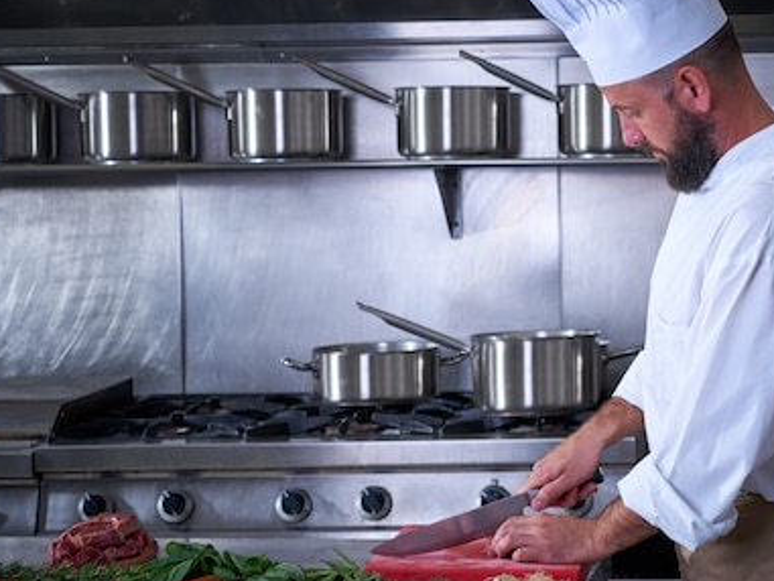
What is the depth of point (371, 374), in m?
3.84
